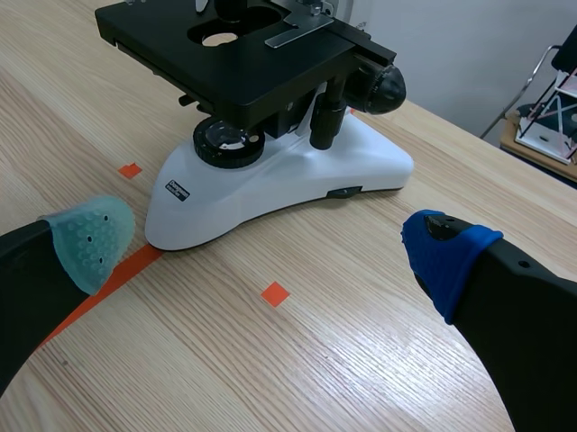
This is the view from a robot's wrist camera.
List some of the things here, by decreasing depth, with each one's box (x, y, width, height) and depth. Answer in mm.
orange tape square: [118, 163, 24, 16]; 390 mm
orange tape square: [261, 282, 29, 26]; 327 mm
orange tape strip: [44, 245, 119, 98]; 323 mm
black and white microscope: [96, 0, 317, 250]; 209 mm

